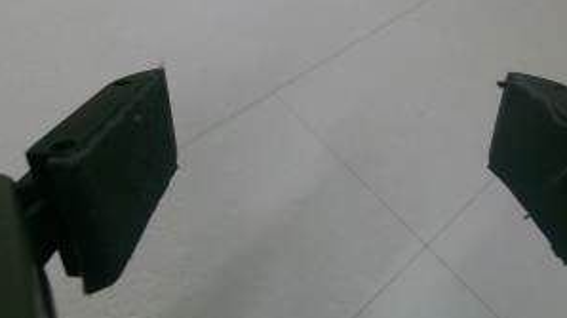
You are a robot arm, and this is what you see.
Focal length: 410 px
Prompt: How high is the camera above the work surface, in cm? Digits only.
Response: 14.7

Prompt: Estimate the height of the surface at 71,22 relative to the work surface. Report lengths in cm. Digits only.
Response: 0.0

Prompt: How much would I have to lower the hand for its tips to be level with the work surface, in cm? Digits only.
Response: 6.0

